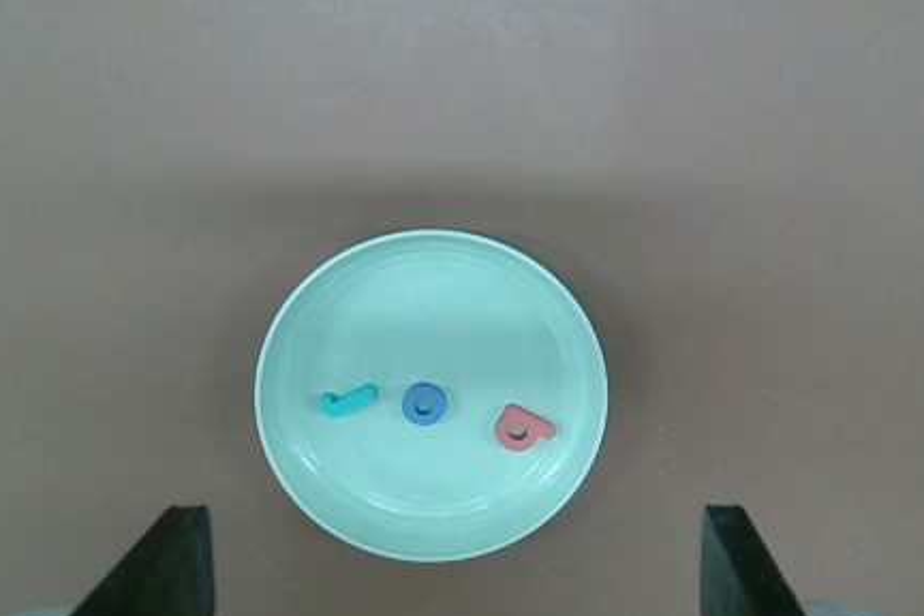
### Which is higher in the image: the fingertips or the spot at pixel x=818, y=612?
The fingertips.

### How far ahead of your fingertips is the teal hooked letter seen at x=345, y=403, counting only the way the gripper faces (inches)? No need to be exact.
Roughly 12 in.

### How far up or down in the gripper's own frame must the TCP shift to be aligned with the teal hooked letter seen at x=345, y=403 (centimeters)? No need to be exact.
8 cm down.

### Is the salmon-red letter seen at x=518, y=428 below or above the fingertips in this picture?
Above.

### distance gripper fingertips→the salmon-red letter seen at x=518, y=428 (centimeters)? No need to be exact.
Roughly 34 cm.

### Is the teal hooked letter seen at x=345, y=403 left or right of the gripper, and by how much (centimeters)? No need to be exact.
9 cm left.

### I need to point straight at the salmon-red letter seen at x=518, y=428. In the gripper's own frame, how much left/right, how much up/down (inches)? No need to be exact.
1 in right, 4 in down.

